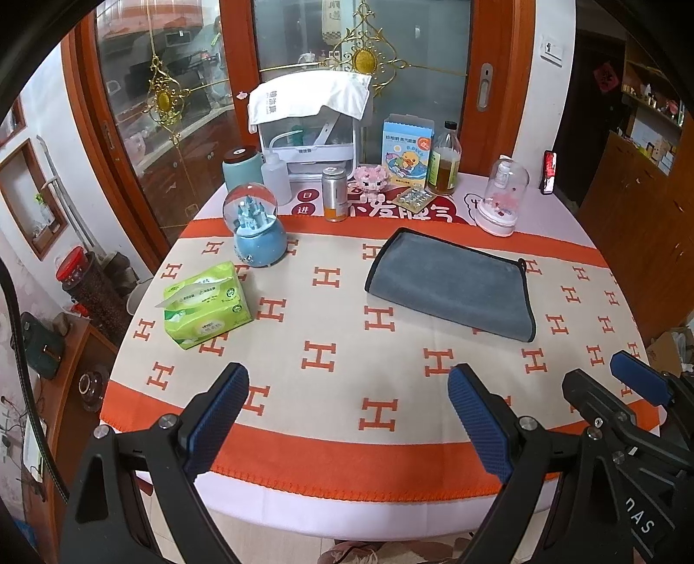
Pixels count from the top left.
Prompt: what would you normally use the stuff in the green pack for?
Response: The tissues are for wiping hands, faces or small spills.

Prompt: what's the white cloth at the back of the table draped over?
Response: the white appliance

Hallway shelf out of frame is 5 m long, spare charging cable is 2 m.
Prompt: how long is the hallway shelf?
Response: The hallway shelf is 5 m long.

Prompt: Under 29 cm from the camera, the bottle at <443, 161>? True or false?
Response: false

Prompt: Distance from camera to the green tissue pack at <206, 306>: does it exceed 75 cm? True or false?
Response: false

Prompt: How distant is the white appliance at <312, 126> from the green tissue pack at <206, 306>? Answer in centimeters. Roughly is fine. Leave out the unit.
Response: 50

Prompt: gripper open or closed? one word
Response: Open

